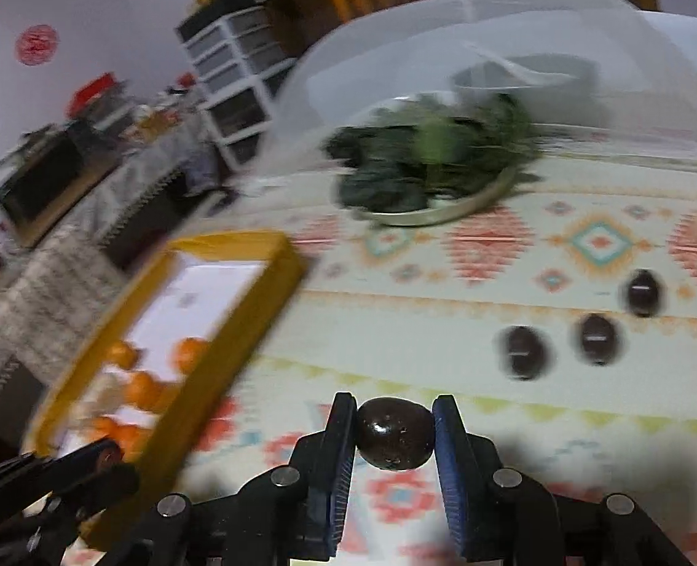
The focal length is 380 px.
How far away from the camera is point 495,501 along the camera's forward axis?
0.066 meters

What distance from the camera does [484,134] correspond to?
12.15 inches

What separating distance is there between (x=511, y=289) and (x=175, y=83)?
2.088 m

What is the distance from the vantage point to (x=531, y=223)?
28.3cm

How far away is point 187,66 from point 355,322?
208.9cm

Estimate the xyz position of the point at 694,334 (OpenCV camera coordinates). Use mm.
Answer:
(204, 27, 153)

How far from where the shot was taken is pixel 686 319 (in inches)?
6.35

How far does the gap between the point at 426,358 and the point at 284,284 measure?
15.0 cm

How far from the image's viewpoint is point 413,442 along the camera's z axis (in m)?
0.101

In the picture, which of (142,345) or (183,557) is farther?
(142,345)

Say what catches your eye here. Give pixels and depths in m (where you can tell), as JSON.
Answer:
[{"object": "mesh food cover", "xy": [488, 24]}, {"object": "tray", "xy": [249, 326], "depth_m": 0.296}, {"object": "dark round plum", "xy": [394, 433], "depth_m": 0.101}]

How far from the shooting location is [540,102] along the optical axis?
317 millimetres

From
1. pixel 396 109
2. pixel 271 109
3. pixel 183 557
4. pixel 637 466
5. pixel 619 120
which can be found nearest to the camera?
pixel 183 557

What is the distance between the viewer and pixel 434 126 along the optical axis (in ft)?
1.063

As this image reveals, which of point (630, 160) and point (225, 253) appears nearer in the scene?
point (630, 160)

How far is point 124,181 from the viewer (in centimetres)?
127.6

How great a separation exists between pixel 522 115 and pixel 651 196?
0.483 feet

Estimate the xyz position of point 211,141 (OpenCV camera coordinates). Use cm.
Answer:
(-65.2, -66.7, 160.9)
